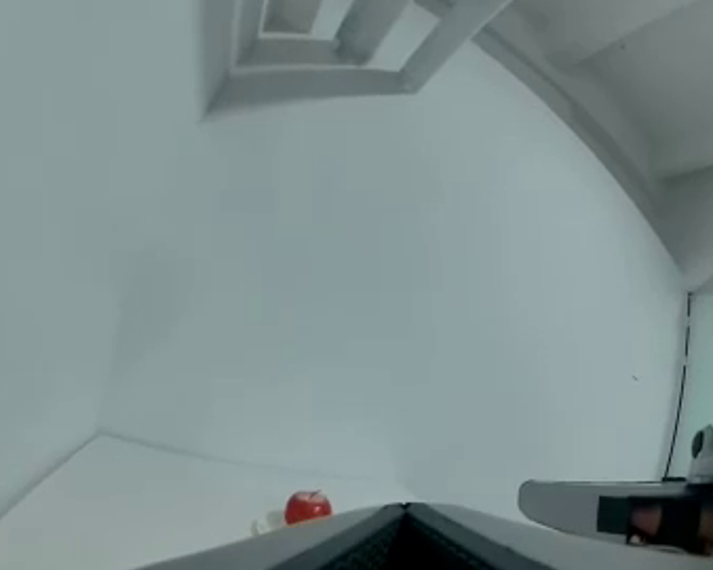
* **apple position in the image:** (311, 507)
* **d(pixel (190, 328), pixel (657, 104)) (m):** 3.255
